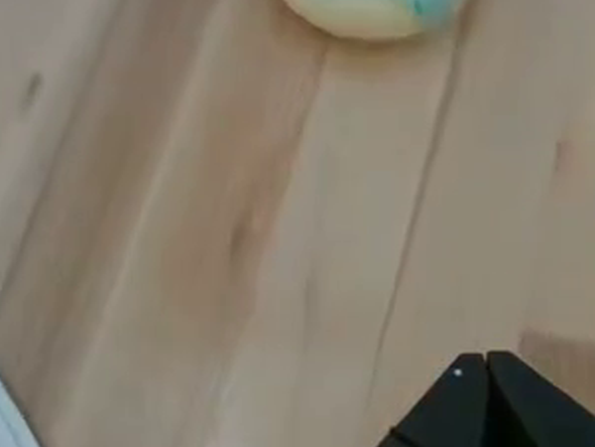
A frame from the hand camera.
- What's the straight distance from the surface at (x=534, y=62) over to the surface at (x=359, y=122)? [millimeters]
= 68
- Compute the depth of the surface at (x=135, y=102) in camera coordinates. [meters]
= 0.241
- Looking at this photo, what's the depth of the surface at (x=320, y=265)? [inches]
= 8.4
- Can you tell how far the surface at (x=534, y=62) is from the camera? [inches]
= 9.0
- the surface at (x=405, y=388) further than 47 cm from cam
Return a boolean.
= false
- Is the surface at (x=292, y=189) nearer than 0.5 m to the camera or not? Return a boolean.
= true
